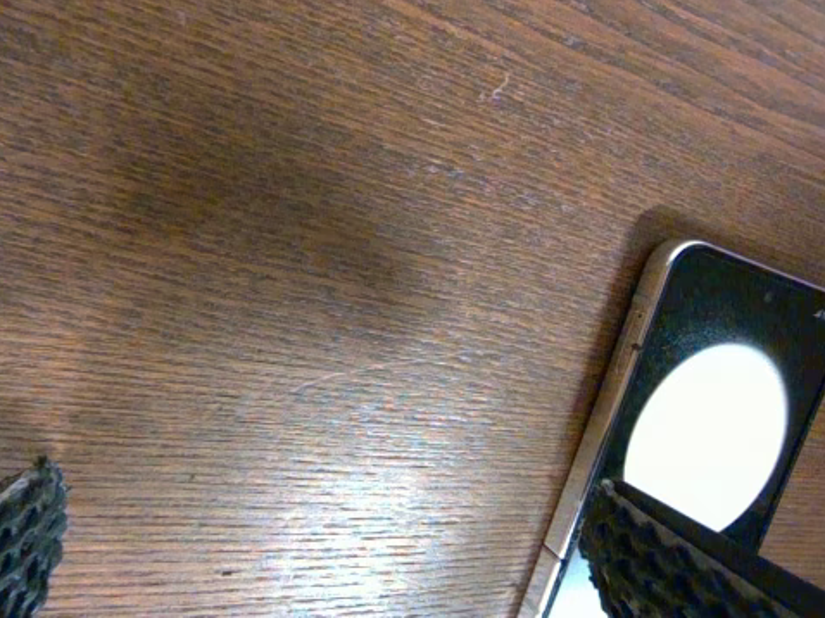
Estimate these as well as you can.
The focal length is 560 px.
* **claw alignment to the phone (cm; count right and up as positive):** 10.2, 0.5
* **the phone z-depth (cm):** 14.0
